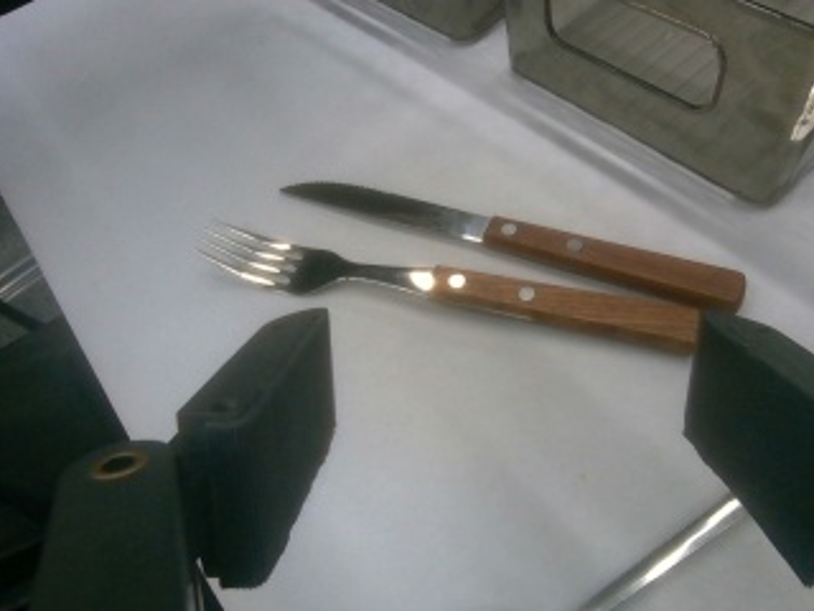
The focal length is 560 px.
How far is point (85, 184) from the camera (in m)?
0.291
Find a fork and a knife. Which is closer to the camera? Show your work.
Fork: at (291, 268), depth ≈ 23.8 cm
Knife: at (705, 286), depth ≈ 19.5 cm
Compare the depths: 19.5 < 23.8
Closer to the camera: knife
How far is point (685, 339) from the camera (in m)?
0.186
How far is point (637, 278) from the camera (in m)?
0.203
